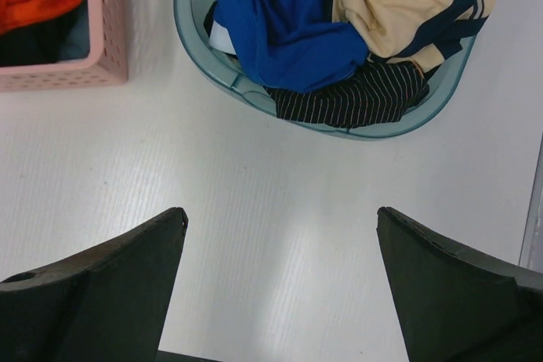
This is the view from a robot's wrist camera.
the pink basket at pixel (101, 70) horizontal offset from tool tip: 0.157 metres to the left
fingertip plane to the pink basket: 0.174 metres
